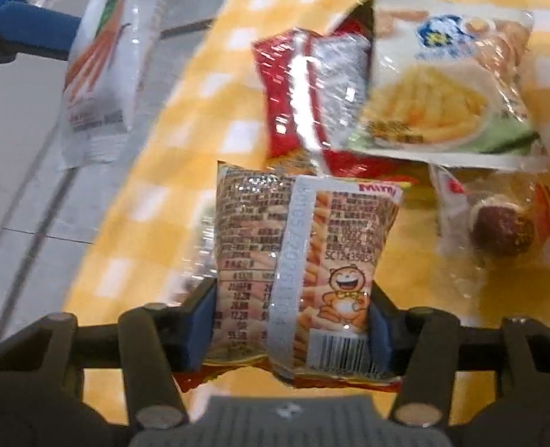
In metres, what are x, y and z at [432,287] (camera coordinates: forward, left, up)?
(0.202, -0.075, -0.032)

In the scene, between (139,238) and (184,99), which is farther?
(184,99)

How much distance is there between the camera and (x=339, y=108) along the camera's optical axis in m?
0.24

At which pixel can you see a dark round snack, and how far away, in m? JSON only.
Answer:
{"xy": [497, 230], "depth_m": 0.173}

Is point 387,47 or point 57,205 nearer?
point 387,47

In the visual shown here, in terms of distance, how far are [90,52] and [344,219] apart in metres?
0.09

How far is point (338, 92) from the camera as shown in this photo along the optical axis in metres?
0.24

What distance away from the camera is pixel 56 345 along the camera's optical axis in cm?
7.7

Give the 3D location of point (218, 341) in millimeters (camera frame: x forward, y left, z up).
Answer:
(120, 16, -33)

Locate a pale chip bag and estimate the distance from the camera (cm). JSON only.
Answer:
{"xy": [444, 83], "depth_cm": 19.8}

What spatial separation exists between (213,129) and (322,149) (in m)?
0.12

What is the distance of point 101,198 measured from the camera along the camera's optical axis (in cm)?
99.1

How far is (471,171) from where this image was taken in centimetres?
19.0

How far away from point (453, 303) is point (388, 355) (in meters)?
0.12

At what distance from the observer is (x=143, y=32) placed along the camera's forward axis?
0.10m

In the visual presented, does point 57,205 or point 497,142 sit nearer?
point 497,142

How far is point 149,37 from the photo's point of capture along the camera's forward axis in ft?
0.32

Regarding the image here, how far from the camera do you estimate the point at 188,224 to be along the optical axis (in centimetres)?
28.2

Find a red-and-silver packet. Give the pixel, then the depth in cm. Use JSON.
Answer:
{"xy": [309, 89], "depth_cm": 24.5}

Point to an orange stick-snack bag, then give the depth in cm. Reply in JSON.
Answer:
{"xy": [303, 265], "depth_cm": 11.9}

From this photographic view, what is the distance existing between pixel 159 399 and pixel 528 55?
0.967 feet
